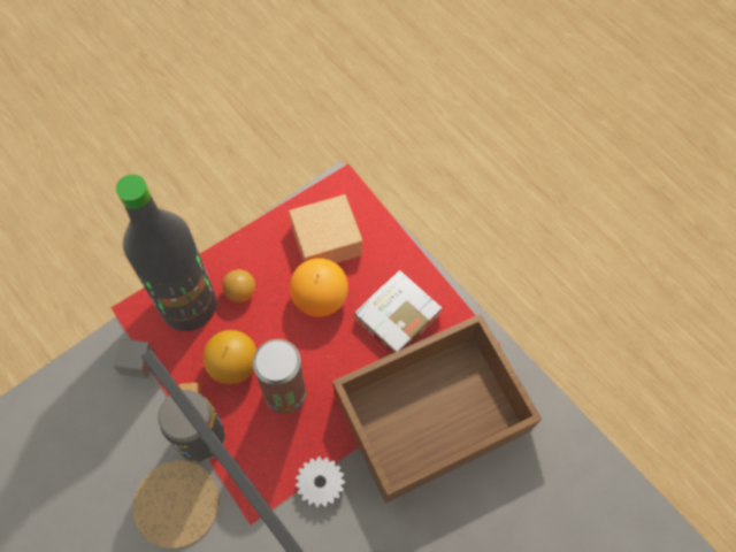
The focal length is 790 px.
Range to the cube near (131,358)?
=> 97.7 cm
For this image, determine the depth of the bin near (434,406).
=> 99.4 cm
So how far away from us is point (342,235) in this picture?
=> 104.4 cm
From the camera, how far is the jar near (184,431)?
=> 86.3 cm
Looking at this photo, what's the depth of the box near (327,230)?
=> 104.6 cm
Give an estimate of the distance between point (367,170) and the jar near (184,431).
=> 139.7 cm
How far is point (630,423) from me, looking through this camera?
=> 188.9 cm
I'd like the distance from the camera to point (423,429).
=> 98.1 cm
